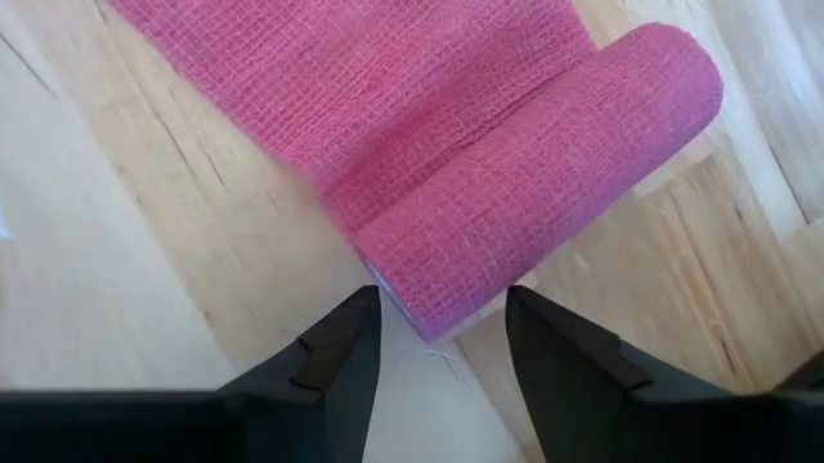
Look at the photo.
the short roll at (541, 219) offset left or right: right 1.9 centimetres
